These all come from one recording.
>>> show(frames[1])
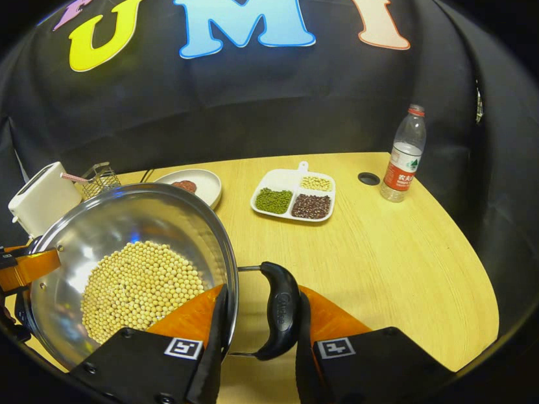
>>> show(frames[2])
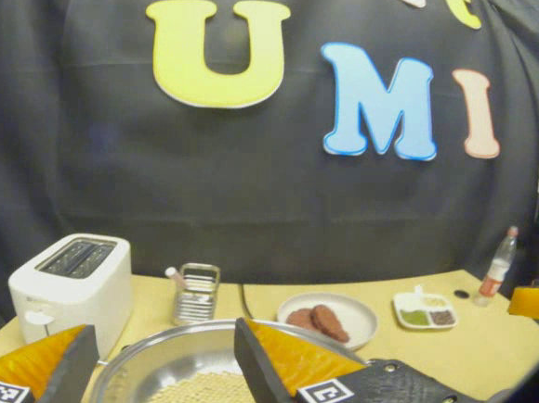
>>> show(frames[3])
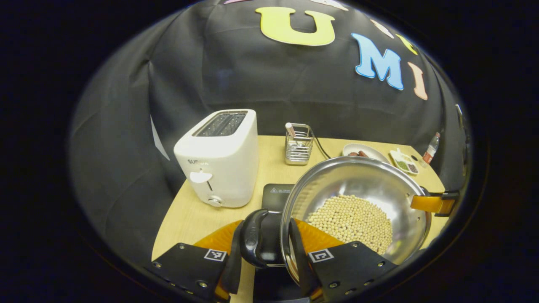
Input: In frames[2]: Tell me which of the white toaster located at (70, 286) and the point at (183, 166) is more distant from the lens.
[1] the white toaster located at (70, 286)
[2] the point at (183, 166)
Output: 2
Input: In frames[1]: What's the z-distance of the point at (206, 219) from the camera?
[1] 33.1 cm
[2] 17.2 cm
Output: 2
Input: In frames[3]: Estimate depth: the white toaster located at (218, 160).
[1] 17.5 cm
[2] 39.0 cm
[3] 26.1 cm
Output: 1
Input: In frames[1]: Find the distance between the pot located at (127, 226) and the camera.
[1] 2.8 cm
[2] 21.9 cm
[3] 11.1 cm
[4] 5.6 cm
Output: 2
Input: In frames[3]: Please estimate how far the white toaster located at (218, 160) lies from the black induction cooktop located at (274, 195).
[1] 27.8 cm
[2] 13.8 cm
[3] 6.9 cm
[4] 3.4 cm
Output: 2
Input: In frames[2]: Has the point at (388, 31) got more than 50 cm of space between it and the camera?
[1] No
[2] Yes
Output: 2
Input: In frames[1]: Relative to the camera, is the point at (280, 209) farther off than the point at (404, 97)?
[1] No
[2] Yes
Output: 1
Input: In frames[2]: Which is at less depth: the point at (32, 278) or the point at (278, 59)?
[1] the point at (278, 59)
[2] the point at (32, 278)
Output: 2
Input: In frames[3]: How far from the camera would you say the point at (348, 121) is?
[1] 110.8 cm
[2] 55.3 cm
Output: 2
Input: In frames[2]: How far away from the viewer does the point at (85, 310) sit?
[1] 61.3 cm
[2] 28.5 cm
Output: 2
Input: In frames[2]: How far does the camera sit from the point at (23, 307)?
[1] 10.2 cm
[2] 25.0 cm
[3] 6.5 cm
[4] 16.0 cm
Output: 2
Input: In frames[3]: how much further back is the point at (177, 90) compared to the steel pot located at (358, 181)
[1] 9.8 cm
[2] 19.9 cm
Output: 2
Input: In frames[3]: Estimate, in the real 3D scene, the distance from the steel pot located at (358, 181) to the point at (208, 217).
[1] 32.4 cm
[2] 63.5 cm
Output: 1
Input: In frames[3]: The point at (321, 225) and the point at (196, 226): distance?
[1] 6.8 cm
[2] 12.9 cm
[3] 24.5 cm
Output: 3
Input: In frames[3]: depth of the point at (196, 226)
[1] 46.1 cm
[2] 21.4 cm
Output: 2
